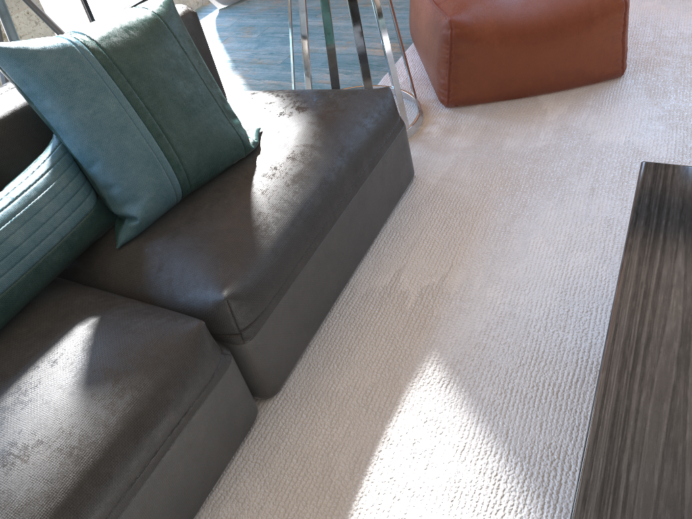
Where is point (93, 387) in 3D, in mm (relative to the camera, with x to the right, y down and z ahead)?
(-471, 239, 1119)

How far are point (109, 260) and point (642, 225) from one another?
4.01 ft

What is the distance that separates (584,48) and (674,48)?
0.54 m

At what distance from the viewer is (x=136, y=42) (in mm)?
1444

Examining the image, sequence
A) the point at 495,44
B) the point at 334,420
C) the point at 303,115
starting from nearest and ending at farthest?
the point at 334,420
the point at 303,115
the point at 495,44

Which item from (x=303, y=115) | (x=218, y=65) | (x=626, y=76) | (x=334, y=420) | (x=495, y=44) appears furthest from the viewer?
(x=218, y=65)

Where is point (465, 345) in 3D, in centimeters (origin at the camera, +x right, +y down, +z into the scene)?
(30, 22, 152)

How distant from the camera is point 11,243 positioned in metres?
1.25

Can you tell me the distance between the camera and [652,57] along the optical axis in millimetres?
2528

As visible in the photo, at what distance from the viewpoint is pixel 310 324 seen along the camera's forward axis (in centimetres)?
159

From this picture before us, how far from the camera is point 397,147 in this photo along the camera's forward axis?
194 centimetres

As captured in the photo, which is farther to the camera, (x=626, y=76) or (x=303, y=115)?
(x=626, y=76)

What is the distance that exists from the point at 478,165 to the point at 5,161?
57.6 inches

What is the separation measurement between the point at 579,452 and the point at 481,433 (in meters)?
0.20

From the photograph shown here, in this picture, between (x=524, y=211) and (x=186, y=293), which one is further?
(x=524, y=211)

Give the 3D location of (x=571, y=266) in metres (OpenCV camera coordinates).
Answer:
(0.63, 0.02, 1.67)

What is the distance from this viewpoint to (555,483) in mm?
1219

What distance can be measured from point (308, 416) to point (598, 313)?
0.78 m

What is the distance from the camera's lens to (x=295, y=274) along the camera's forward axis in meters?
1.48

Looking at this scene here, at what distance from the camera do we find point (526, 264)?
5.59 feet

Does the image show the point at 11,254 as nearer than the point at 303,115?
Yes

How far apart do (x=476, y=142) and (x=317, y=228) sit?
96 centimetres

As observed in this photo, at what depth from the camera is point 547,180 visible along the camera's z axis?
199cm
